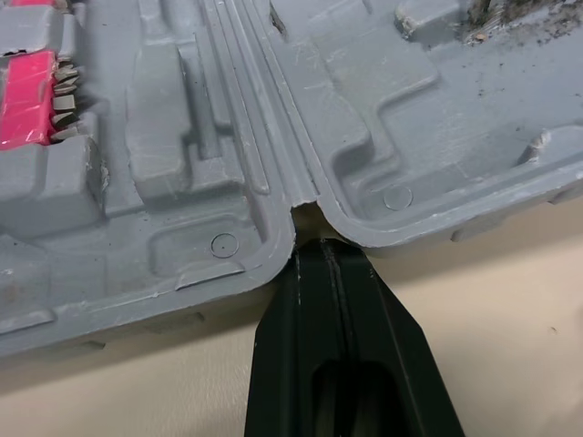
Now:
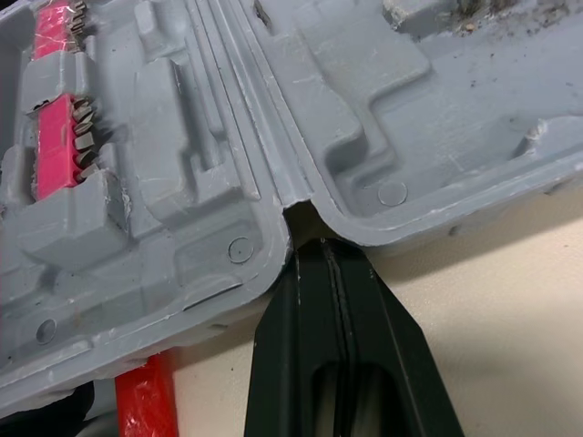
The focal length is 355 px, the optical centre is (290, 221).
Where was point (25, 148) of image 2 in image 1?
out of view
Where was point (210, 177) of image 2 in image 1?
moved
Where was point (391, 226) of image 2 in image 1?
moved
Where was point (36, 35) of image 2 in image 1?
out of view
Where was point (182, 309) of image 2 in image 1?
moved
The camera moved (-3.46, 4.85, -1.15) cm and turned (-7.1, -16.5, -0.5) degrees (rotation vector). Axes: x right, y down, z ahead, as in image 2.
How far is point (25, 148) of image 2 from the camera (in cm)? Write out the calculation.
Same point in image 1: out of view, so can't triangulate
Depth by eye: about 13.7 cm
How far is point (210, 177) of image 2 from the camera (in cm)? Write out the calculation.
Same point in image 1: it moved, so can't triangulate
Depth by eye: about 11.0 cm
